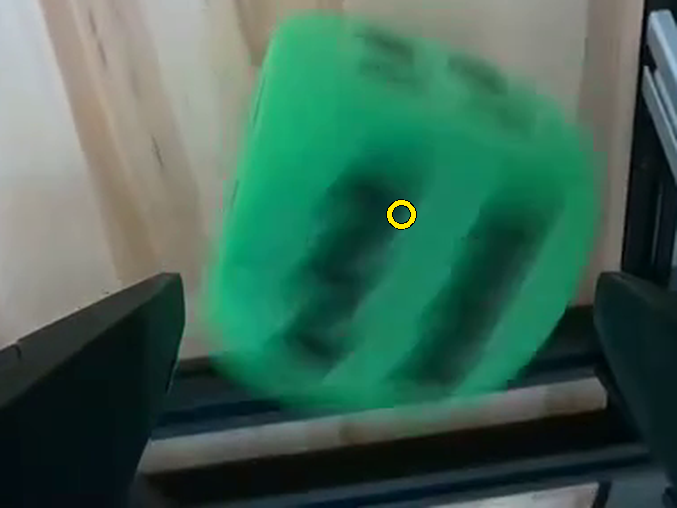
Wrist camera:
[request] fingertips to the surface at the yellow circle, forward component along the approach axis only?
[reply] 1.4 centimetres
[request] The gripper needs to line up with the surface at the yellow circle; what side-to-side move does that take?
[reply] Right: 0.2 centimetres
